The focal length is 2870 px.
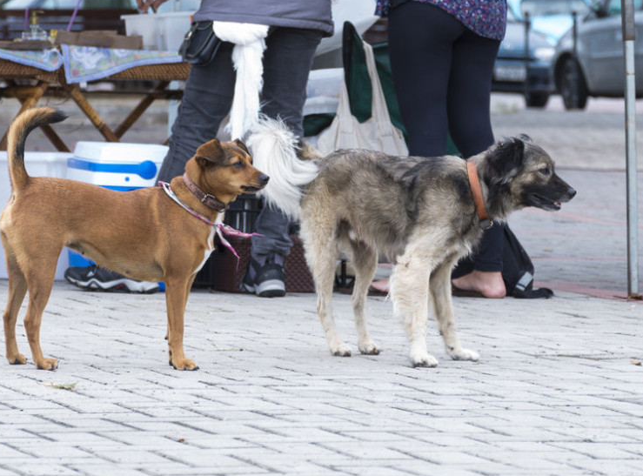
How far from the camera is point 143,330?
12.7 m

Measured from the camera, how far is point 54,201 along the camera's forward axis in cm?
1055

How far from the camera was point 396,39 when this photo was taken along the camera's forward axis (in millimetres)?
14043

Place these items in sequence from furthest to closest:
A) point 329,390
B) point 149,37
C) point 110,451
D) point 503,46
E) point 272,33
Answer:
point 503,46
point 149,37
point 272,33
point 329,390
point 110,451

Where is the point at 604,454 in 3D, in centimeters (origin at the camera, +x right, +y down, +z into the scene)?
(83, 64, 844)

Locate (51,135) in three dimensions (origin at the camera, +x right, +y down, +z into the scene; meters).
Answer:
(-1.60, -0.61, 16.98)

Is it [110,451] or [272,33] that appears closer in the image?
[110,451]

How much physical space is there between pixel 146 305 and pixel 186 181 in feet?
10.8

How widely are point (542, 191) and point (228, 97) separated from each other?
3041 mm

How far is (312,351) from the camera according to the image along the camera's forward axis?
1182 centimetres

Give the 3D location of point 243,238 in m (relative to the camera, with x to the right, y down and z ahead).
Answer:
(-0.41, 0.00, 14.97)

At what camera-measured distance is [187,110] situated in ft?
47.4

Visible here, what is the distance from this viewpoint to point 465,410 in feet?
31.5

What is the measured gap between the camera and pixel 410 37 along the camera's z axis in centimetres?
1389

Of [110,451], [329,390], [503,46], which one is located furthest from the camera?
[503,46]

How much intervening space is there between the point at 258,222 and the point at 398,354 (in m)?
2.99

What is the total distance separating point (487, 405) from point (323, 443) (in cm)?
133

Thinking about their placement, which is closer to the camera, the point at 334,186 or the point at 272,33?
the point at 334,186

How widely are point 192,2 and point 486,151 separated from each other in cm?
1763

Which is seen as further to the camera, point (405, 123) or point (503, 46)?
point (503, 46)

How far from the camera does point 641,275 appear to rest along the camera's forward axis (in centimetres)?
1713

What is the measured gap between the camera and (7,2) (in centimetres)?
4888

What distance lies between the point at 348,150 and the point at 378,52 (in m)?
4.46
